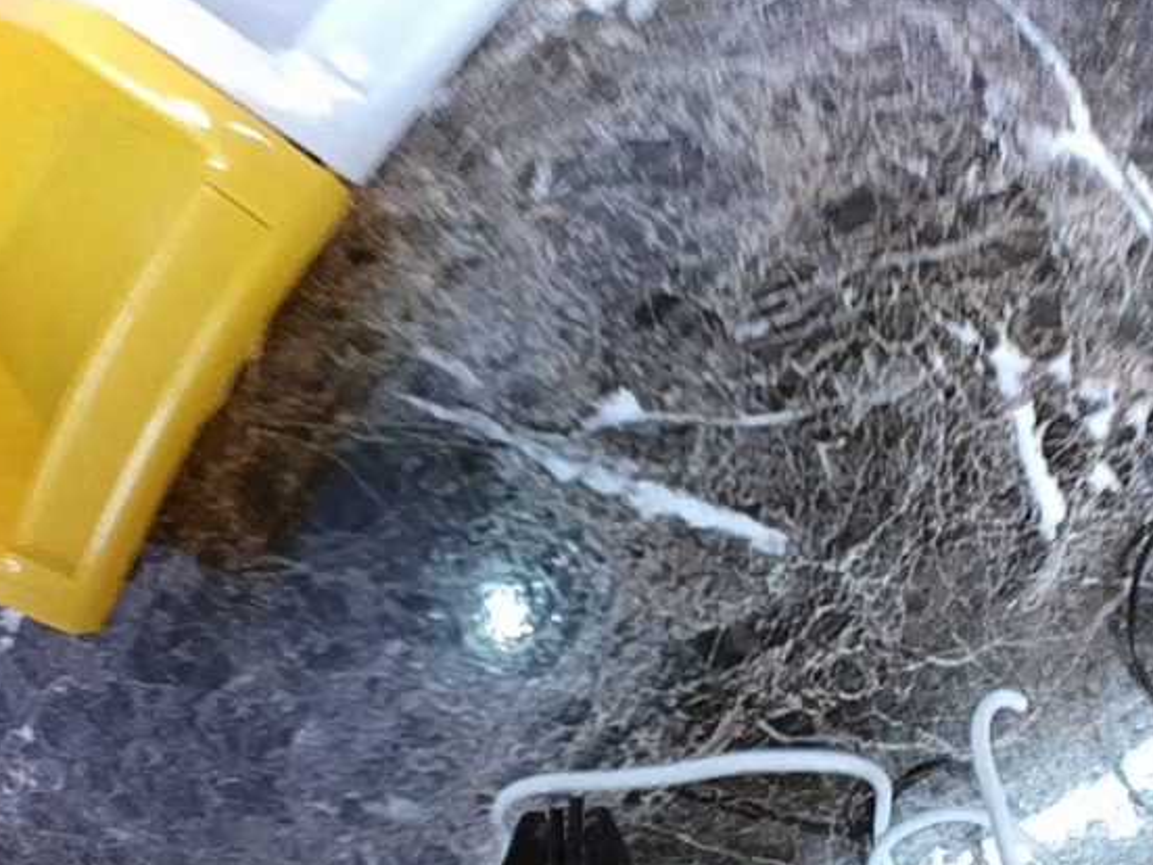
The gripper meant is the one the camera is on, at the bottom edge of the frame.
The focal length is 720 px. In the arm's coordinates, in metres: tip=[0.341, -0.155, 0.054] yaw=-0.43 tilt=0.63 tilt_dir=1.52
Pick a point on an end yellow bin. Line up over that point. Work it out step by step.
End yellow bin: at (111, 226)
Where the gripper would land: (622, 765)
Error right in the image ≈ -0.154 m
Error up in the image ≈ 0.143 m
Image right, in the arm's axes = (cos(yaw), sin(yaw)) = (cos(-0.43), sin(-0.43)) = (0.909, -0.417)
Image up, in the arm's axes = (-sin(yaw), cos(yaw)) = (0.417, 0.909)
Move = error right × image right + error up × image up = -0.154 × (0.909, -0.417) + 0.143 × (0.417, 0.909) = (-0.080, 0.194) m
Goal = tip + move = (0.341, -0.155) + (-0.080, 0.194) = (0.261, 0.039) m
Distance to move = √((-0.080)² + 0.194²) = 0.210 m
Lined up already (within 0.02 m)? 0.210 ≥ 0.02, so no
